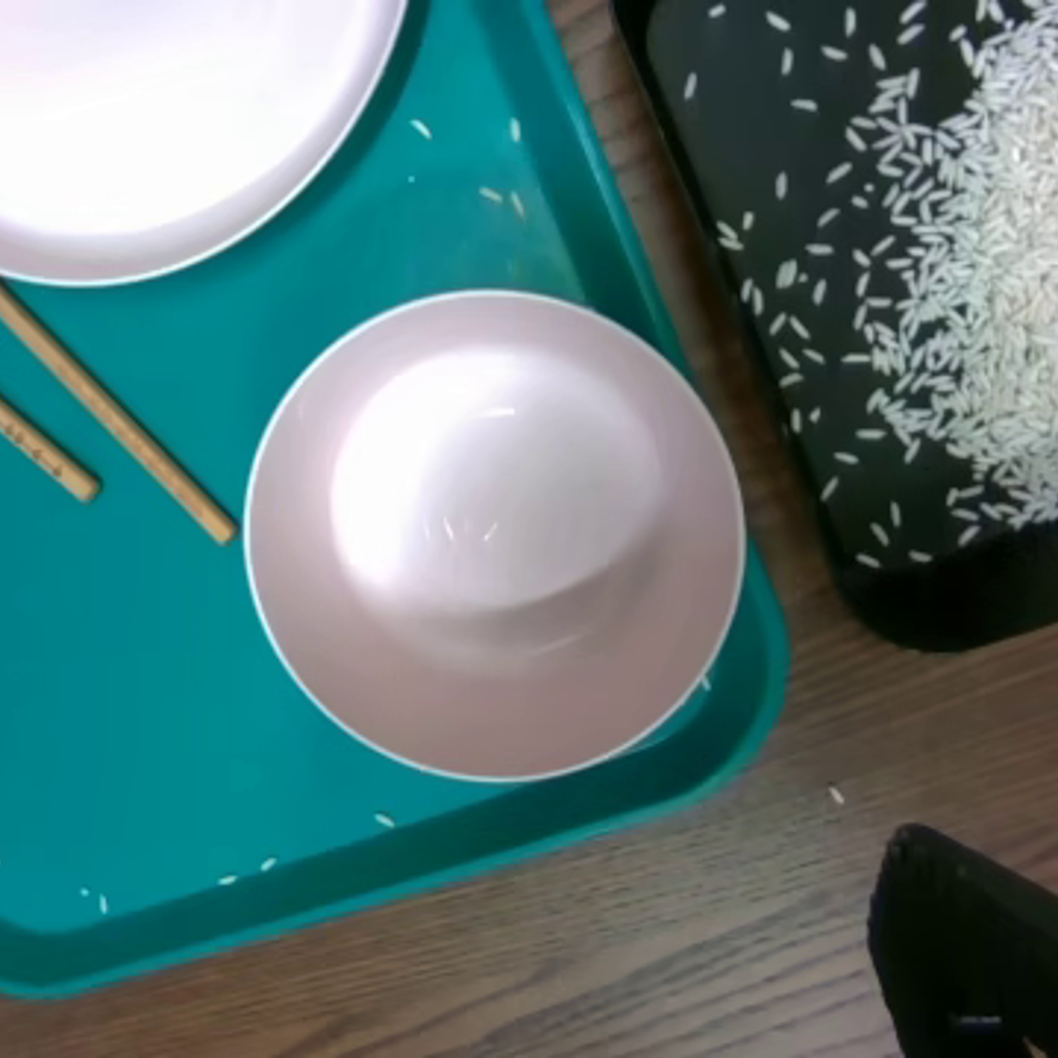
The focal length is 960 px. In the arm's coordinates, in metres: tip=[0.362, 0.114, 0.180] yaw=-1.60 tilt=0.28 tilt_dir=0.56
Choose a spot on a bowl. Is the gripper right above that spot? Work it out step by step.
Bowl: pixel (495, 527)
Going straight down, the gripper lands at: (516, 524)
Offset right in the picture: about -0.006 m
Offset up in the picture: about -0.001 m
Picture right, in the arm's axes = (cos(yaw), sin(yaw)) = (cos(-1.60), sin(-1.60)) = (-0.029, -1.000)
Picture up, in the arm's axes = (-sin(yaw), cos(yaw)) = (1.000, -0.029)
Move = offset right * picture right + offset up * picture up = -0.006 * (-0.029, -1.000) + (-0.001) * (1.000, -0.029) = (-0.001, 0.006) m
Target = tip + move = (0.362, 0.114) + (-0.001, 0.006) = (0.361, 0.120) m
Distance to move = sqrt((-0.001)^2 + 0.006^2) = 0.006 m
Lined up (within 0.02 m)? 0.006 < 0.02, so yes
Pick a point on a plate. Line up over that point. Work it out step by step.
Plate: pixel (83, 136)
Going straight down, the gripper lands at: (516, 524)
Offset right in the picture: about -0.127 m
Offset up in the picture: about 0.108 m
Picture right, in the arm's axes = (cos(yaw), sin(yaw)) = (cos(-1.60), sin(-1.60)) = (-0.029, -1.000)
Picture up, in the arm's axes = (-sin(yaw), cos(yaw)) = (1.000, -0.029)
Move = offset right * picture right + offset up * picture up = -0.127 * (-0.029, -1.000) + 0.108 * (1.000, -0.029) = (0.112, 0.124) m
Target = tip + move = (0.362, 0.114) + (0.112, 0.124) = (0.474, 0.238) m
Distance to move = sqrt(0.112^2 + 0.124^2) = 0.167 m
Lined up before the move (within 0.02 m)? 0.167 >= 0.02, so no
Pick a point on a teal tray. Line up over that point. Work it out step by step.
Teal tray: pixel (45, 695)
Going straight down, the gripper lands at: (516, 524)
Offset right in the picture: about -0.153 m
Offset up in the picture: about -0.065 m
Picture right, in the arm's axes = (cos(yaw), sin(yaw)) = (cos(-1.60), sin(-1.60)) = (-0.029, -1.000)
Picture up, in the arm's axes = (-sin(yaw), cos(yaw)) = (1.000, -0.029)
Move = offset right * picture right + offset up * picture up = -0.153 * (-0.029, -1.000) + (-0.065) * (1.000, -0.029) = (-0.061, 0.155) m
Target = tip + move = (0.362, 0.114) + (-0.061, 0.155) = (0.301, 0.269) m
Distance to move = sqrt((-0.061)^2 + 0.155^2) = 0.167 m
Lined up before the move (within 0.02 m)? 0.167 >= 0.02, so no
